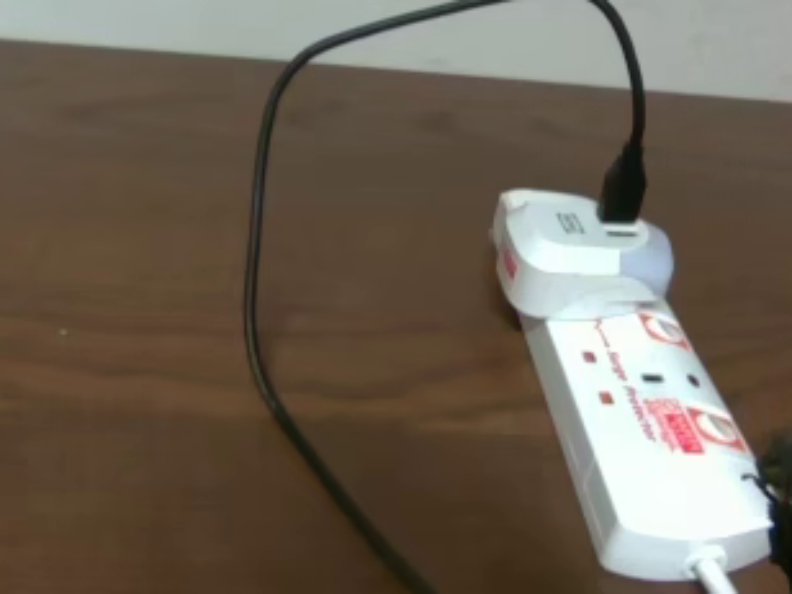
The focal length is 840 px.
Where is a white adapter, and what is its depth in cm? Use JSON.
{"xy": [675, 505], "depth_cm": 26.8}
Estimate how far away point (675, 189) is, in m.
0.497
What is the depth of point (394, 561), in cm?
26.6
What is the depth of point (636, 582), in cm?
26.7
